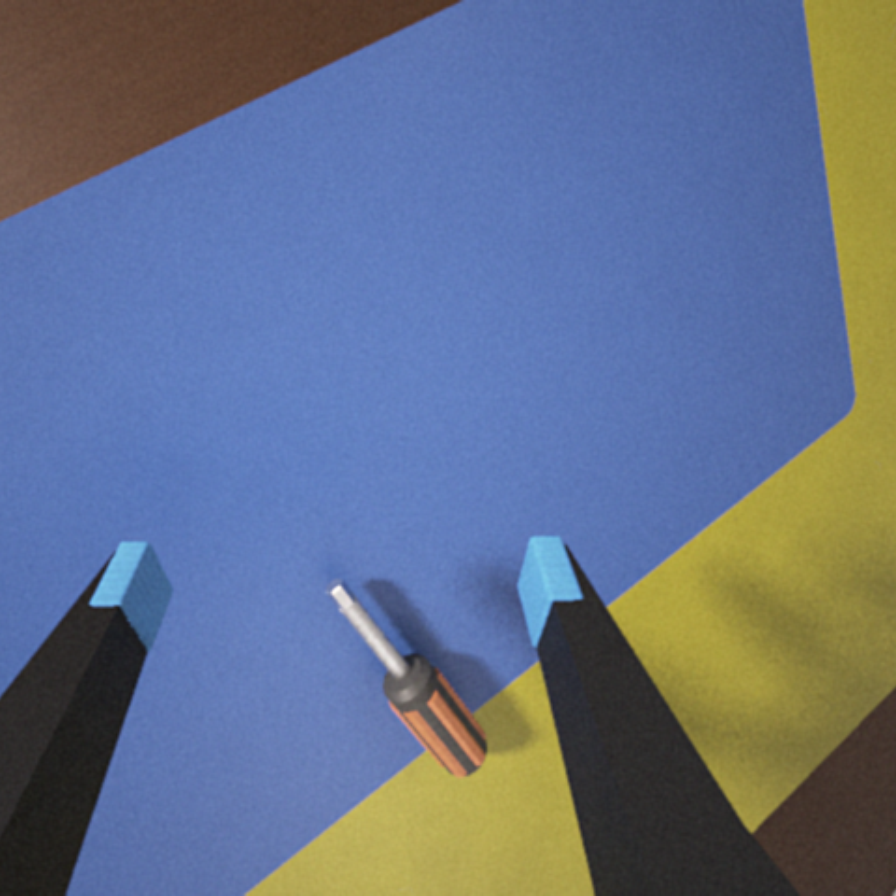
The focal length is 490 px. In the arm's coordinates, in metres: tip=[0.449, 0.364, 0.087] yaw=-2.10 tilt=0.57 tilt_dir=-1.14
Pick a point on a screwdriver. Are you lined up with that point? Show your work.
Screwdriver: at (419, 693)
Spot straight below the gripper: (285, 471)
Offset right in the image ≈ 0.045 m
Offset up in the image ≈ -0.093 m
Image right, in the arm's axes = (cos(yaw), sin(yaw)) = (cos(-2.10), sin(-2.10)) = (-0.505, -0.863)
Image up, in the arm's axes = (-sin(yaw), cos(yaw)) = (0.863, -0.505)
Move = offset right × image right + offset up × image up = 0.045 × (-0.505, -0.863) + (-0.093) × (0.863, -0.505) = (-0.103, 0.008) m
New position = tip + move = (0.449, 0.364) + (-0.103, 0.008) = (0.346, 0.372) m
Length of the move = √((-0.103)² + 0.008²) = 0.103 m
Lined up (within 0.02 m)? 0.103 ≥ 0.02, so no
